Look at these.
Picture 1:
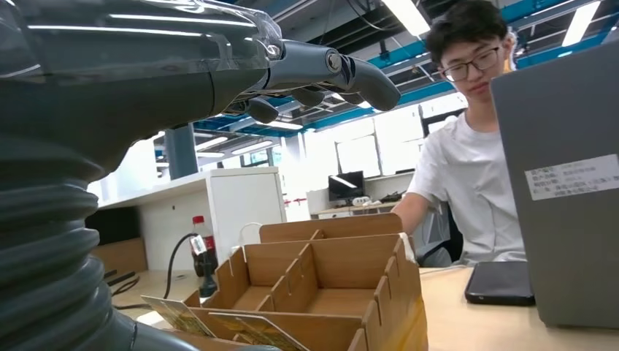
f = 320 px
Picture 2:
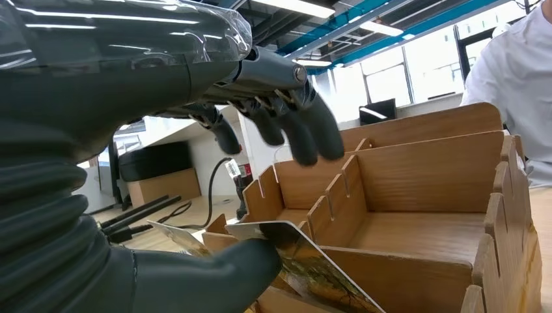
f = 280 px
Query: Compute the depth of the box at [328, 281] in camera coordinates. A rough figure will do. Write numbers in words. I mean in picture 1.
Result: Thirty-four centimetres.
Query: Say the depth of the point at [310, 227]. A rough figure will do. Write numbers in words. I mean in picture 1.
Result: Thirty-seven centimetres.
